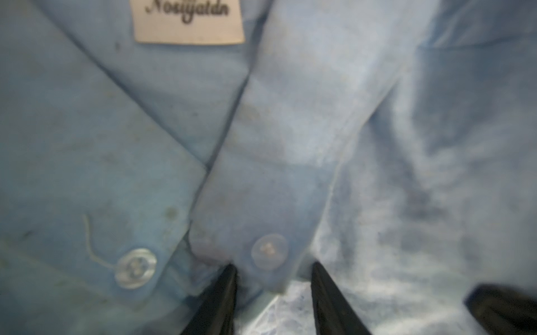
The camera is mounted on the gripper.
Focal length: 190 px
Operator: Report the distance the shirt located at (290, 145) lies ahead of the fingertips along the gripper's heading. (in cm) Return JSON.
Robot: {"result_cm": 1.7}
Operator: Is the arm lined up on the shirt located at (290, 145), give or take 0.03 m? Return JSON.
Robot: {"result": false}
